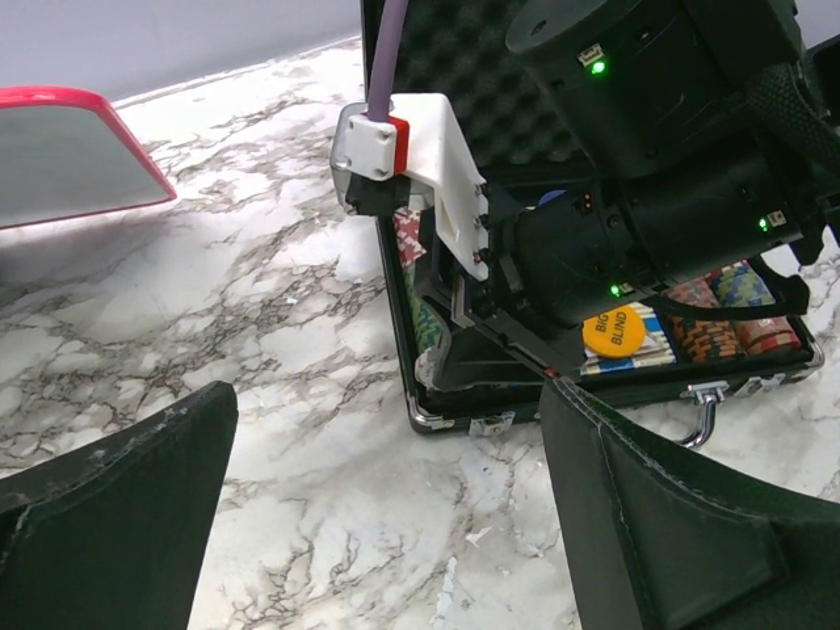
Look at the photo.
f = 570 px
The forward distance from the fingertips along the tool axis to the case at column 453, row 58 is 0.34 m.
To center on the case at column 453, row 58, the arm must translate right.
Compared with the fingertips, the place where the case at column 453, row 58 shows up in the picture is higher.
